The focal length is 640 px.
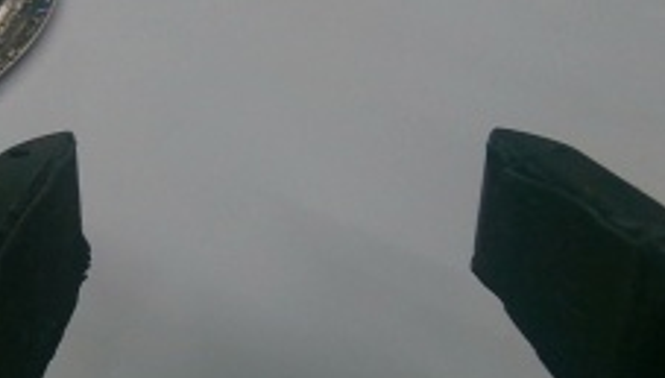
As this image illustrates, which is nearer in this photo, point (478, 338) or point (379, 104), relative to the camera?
point (478, 338)

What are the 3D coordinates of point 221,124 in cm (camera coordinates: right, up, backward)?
(-3.2, 1.9, -18.2)

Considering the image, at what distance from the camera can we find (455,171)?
7.65 inches

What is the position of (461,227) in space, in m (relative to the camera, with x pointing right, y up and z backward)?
(0.034, -0.010, -0.182)

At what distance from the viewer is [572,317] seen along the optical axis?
8.1cm

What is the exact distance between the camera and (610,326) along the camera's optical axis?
0.075m

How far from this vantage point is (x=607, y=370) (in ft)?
0.249

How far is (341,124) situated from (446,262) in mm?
51

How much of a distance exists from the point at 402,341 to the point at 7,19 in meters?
0.151

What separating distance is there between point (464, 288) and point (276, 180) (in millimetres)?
55

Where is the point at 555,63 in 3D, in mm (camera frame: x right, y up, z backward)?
(79, 46, -241)

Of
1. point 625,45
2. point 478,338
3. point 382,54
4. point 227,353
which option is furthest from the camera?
point 625,45

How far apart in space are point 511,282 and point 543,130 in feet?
0.438

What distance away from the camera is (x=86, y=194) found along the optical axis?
15.6 cm

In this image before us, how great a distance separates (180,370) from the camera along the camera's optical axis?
13.6 centimetres

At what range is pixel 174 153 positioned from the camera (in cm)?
17.1

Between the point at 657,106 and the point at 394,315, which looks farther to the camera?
the point at 657,106

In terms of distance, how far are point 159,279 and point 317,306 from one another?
0.124ft

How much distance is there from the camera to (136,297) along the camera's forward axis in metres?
0.143

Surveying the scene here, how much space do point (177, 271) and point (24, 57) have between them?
8.8cm

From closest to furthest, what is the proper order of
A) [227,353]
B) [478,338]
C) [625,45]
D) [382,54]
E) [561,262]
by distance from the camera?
[561,262] < [227,353] < [478,338] < [382,54] < [625,45]

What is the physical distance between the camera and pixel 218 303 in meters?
0.148

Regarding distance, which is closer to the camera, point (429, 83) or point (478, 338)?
point (478, 338)
